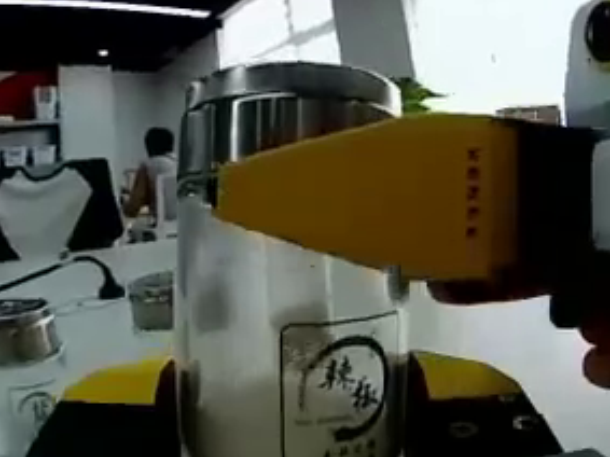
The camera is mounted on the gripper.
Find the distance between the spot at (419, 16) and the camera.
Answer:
2.590 m
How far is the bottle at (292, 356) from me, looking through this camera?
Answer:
0.085 m
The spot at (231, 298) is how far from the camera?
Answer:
0.086 m
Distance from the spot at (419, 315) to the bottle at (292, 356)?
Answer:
0.327 m
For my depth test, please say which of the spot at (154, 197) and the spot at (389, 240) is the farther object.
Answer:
the spot at (154, 197)
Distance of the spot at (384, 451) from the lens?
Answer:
0.093 m
